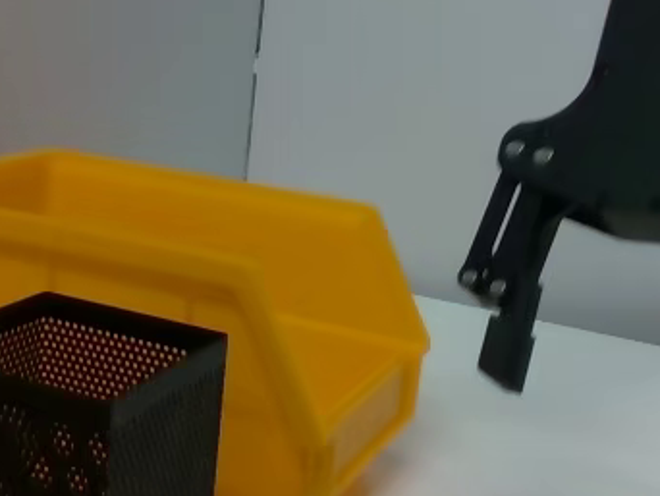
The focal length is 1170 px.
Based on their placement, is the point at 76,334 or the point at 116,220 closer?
the point at 76,334

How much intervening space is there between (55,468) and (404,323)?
250 mm

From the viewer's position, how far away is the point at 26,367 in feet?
1.294

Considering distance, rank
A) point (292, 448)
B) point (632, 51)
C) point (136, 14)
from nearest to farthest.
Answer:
point (632, 51)
point (292, 448)
point (136, 14)

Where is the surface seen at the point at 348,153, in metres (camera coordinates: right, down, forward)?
(0.014, -0.071, 0.882)

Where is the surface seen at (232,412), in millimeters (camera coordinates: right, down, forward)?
(-37, 62, 447)

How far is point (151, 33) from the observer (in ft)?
2.422

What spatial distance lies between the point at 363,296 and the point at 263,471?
126 mm

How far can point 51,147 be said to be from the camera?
660mm

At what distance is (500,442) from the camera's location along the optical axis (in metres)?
0.607

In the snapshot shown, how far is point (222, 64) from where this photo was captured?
839mm

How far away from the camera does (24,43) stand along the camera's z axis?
618 mm

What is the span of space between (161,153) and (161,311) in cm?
34.5

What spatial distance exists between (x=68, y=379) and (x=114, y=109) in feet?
1.119

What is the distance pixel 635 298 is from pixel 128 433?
1.901 feet

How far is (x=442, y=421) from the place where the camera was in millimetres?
625

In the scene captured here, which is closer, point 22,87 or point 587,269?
point 22,87

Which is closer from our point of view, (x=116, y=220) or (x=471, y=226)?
(x=116, y=220)

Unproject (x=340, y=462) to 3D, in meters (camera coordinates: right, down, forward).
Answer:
(0.004, 0.083, 0.462)

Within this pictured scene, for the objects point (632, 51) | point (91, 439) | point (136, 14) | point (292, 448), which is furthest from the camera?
point (136, 14)

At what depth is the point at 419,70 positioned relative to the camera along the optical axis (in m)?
0.853

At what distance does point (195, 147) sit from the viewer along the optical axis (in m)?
0.824

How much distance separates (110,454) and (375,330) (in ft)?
0.812
